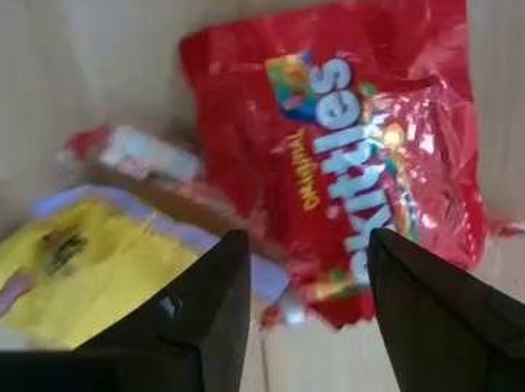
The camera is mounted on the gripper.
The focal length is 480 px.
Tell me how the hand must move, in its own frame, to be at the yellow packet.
left by 6.2 cm; down by 1.1 cm; forward by 1.8 cm

